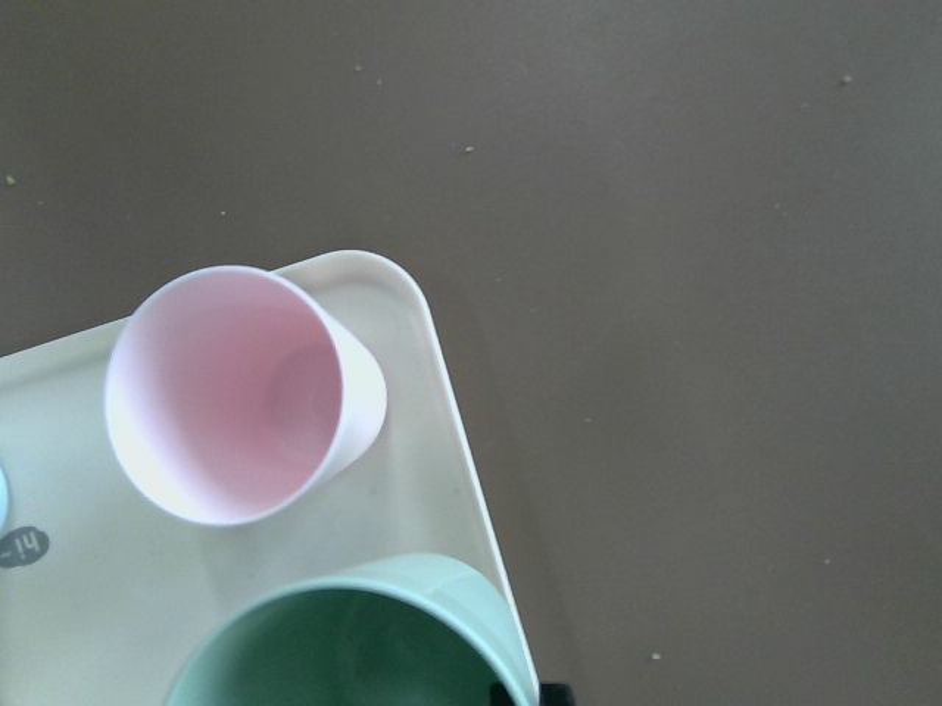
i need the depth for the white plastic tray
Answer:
28.5 cm.
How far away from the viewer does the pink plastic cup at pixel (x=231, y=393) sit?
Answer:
26.2 cm.
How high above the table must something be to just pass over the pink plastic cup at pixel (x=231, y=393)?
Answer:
8.4 cm.
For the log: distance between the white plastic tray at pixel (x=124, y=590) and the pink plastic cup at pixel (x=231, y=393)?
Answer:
10.2 cm.
